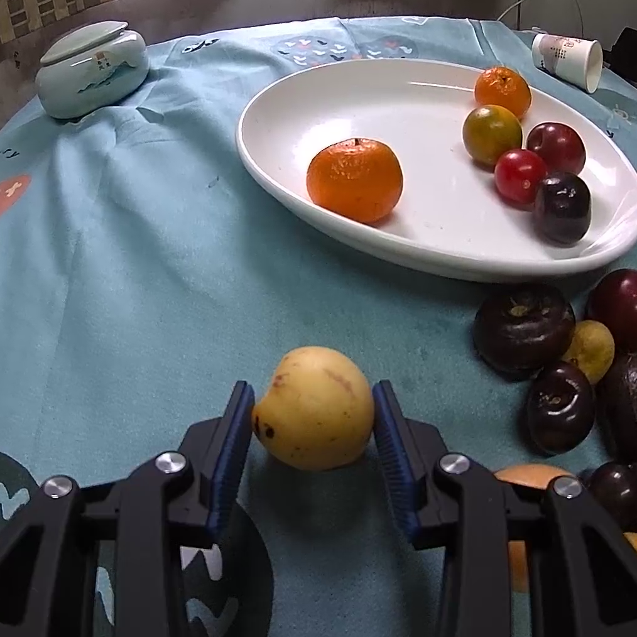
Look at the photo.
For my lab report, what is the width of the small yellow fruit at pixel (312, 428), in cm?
Around 3.4 cm.
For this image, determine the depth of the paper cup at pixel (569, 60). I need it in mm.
Around 324 mm.
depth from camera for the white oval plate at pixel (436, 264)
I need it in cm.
Around 13.6 cm.
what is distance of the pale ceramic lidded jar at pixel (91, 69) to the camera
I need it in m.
Around 0.297 m.
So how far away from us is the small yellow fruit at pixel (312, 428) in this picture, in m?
Around 0.101 m.
